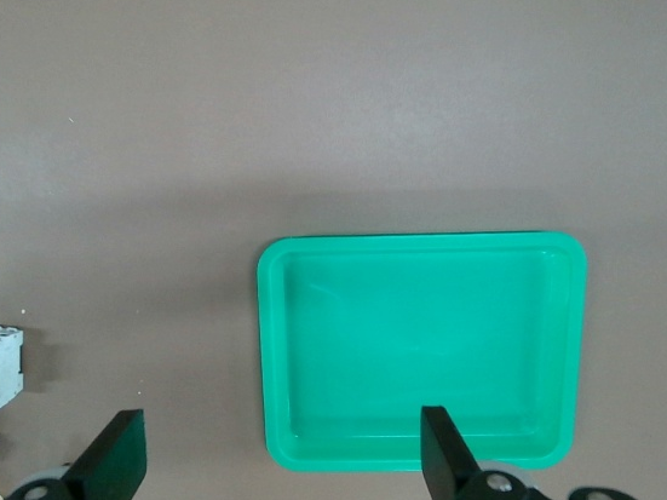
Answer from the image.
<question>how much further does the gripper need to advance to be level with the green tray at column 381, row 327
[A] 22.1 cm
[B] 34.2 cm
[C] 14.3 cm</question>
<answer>B</answer>
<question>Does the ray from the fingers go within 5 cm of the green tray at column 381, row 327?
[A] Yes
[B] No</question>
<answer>B</answer>
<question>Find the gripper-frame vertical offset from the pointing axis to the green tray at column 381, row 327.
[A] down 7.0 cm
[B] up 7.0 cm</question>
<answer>A</answer>
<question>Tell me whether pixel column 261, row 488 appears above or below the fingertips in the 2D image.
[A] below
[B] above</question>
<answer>A</answer>
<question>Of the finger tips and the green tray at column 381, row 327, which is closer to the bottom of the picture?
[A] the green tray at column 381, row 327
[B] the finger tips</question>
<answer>B</answer>
